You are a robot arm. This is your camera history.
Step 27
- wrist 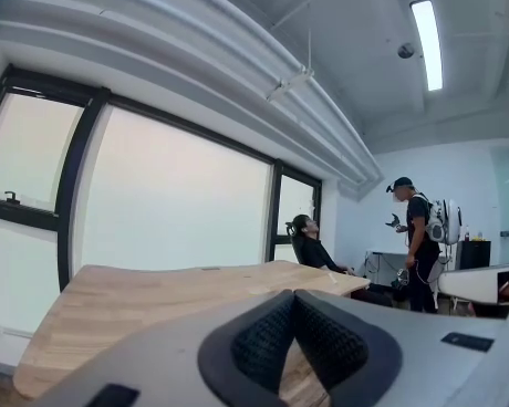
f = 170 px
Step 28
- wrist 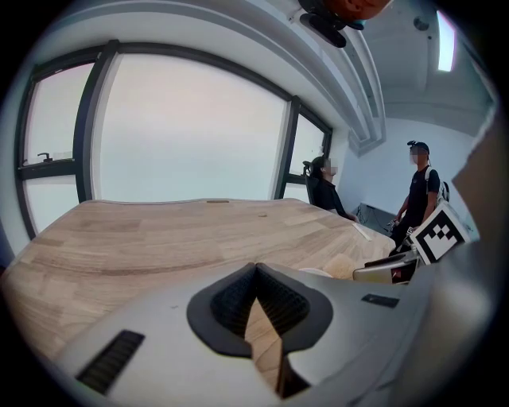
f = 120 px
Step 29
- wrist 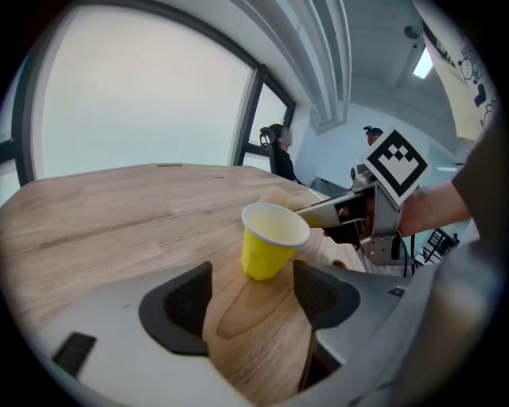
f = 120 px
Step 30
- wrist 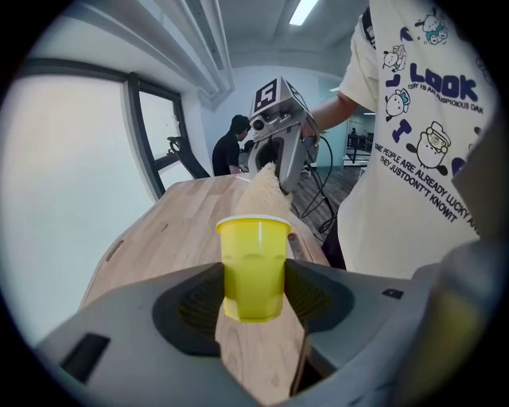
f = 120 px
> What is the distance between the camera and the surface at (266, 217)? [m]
0.1 m
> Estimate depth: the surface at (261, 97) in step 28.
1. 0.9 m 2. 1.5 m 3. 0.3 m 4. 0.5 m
1
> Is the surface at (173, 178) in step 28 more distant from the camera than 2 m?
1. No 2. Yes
1
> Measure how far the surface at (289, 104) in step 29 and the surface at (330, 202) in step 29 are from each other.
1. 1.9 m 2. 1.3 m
1
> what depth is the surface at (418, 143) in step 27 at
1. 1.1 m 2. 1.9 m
2
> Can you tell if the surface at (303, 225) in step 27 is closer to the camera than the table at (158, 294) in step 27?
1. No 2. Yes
1
